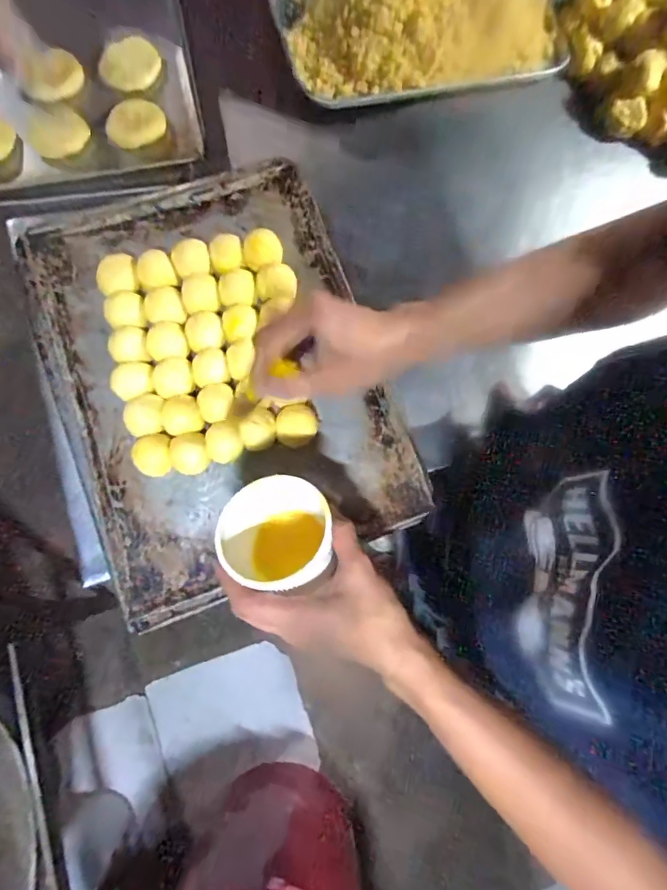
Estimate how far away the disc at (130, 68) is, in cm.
58.2
